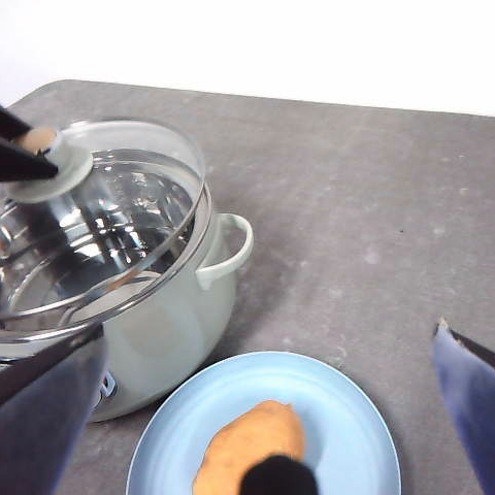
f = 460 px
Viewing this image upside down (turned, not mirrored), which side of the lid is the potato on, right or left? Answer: left
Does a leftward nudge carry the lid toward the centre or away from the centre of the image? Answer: away from the centre
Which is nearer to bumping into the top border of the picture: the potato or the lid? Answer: the lid
